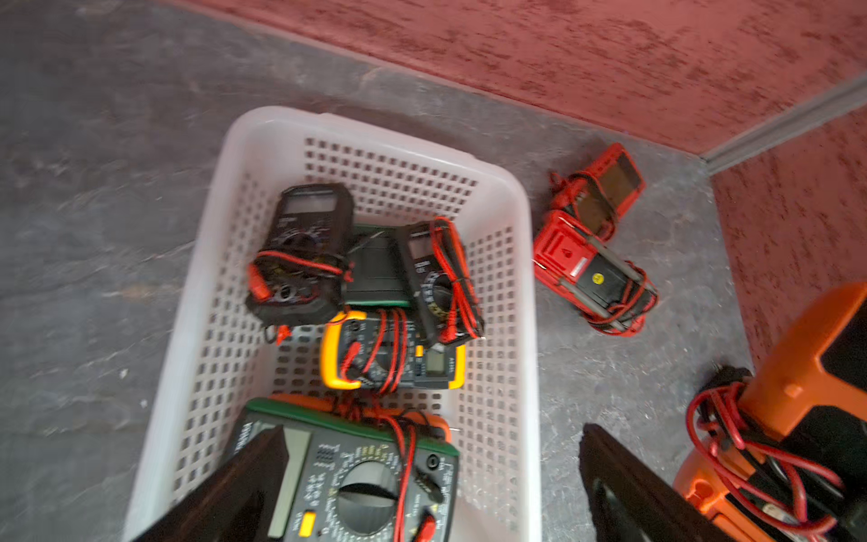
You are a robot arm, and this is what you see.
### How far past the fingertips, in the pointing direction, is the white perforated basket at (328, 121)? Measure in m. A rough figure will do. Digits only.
0.22

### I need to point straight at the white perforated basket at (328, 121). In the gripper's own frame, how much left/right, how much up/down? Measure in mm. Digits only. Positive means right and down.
(-86, -76)

